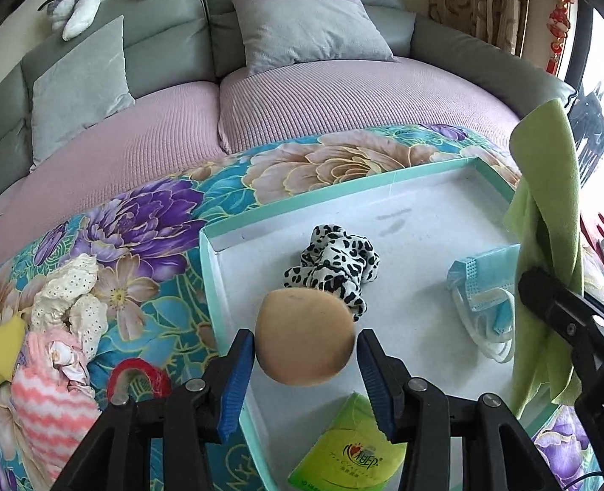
How far is point <437, 417> from me, looking through this camera? A rough figure will do. Tell me briefly.
Answer: 2 in from the camera.
Is the camera closer to the tan sponge puff seen at <305, 341> than to the red tape roll seen at <139, 377>? Return a boolean.
Answer: True
Which of the green tissue pack seen at <348, 439> and the shallow tray seen at <390, 181> is at the greater distance from the camera? Answer in a sentence.
Answer: The more distant is the shallow tray.
At what distance from the camera does point <267, 468> appear? A rough figure will do. Tell me briefly.
Answer: Maybe 4 in.
what is distance of the flower-patterned tabletop seen at <144, 232> to the camera
A rough figure will do. Answer in a sentence.
Answer: I'd say 9 in.
The leopard-print scrunchie seen at <335, 266> is how far from the camera? A rough figure will do. Tell me briefly.
Answer: Close to 6 in.
